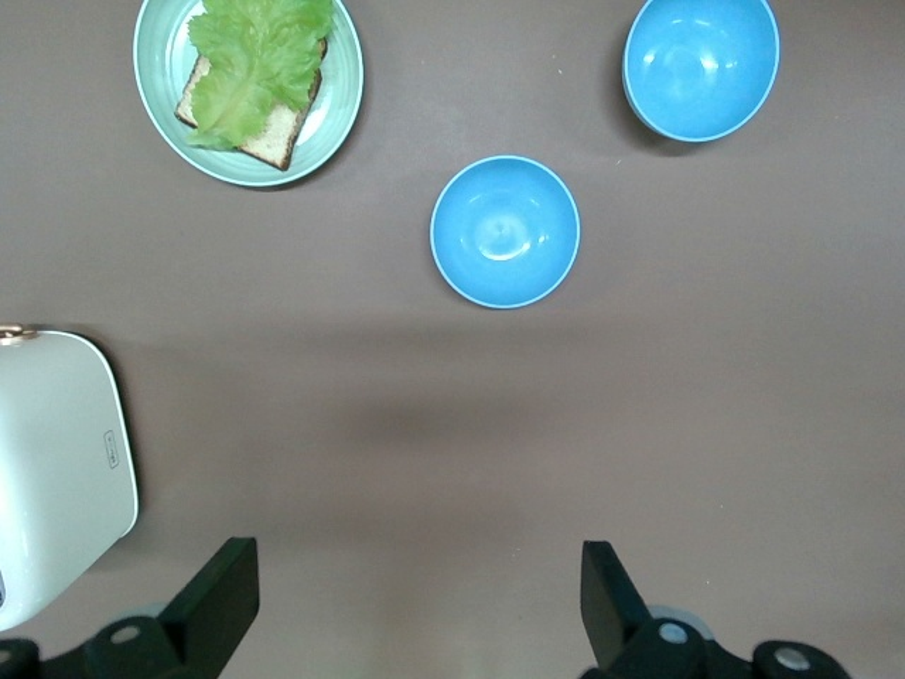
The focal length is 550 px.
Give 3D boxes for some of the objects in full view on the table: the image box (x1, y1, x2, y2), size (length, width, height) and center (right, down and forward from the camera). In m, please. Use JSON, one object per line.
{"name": "blue bowl", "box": [430, 156, 580, 308], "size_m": [0.134, 0.131, 0.048], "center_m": [0.047, -0.101, 0.521]}

